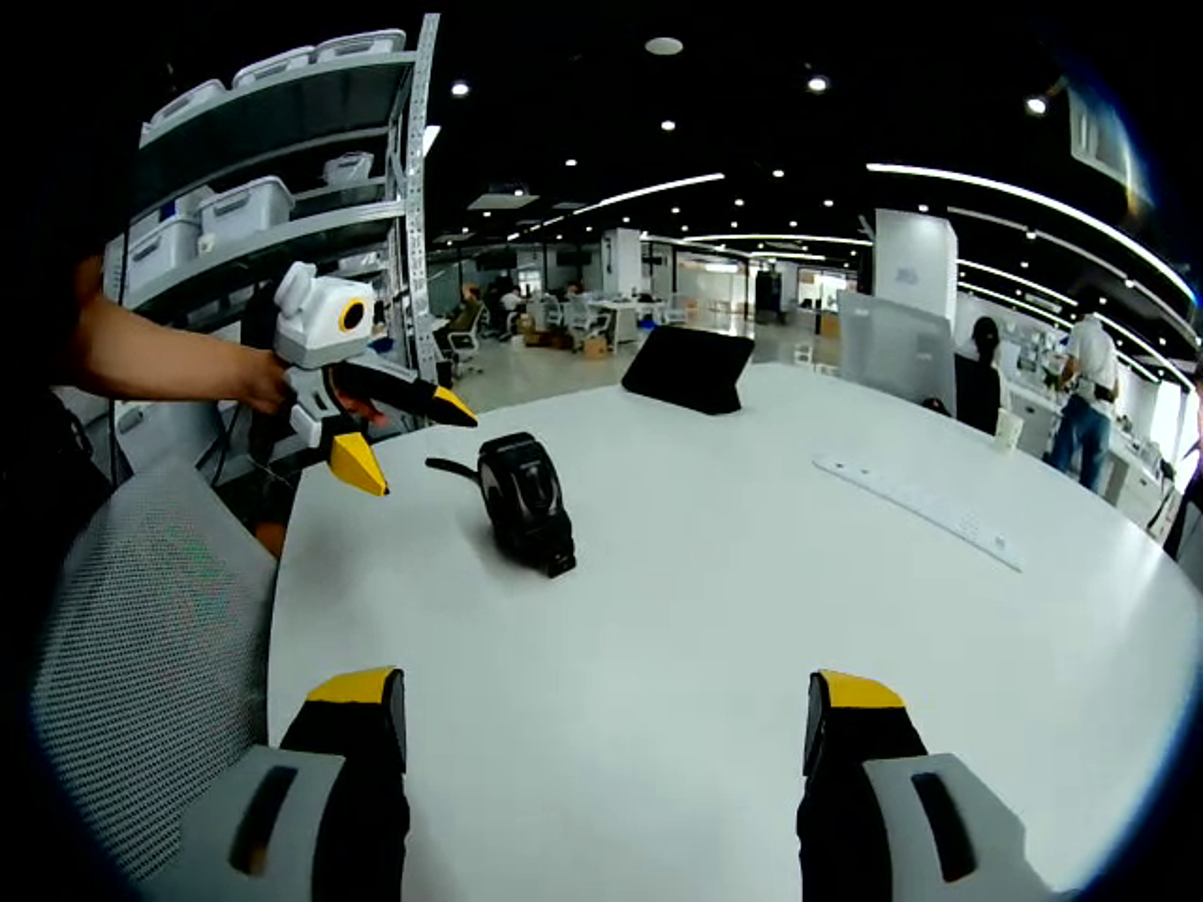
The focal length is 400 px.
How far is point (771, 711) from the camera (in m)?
0.18
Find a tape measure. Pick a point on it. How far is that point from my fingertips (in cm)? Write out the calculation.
Where the fingertips would meet: at (620, 659), depth ≈ 12.5 cm
Tape measure: at (527, 498), depth ≈ 29.0 cm
Forward = object depth − fingertip depth = 29.0 − 12.5 = 16.5 cm
Right of the fingertips ≈ -6.4 cm
Down from the fingertips ≈ -4.6 cm
Total distance = √(forward² + right² + down²) = √(16.5² + (-6.4)² + (-4.6)²) = 18.3 cm
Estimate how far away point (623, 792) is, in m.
0.15
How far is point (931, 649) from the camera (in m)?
0.19
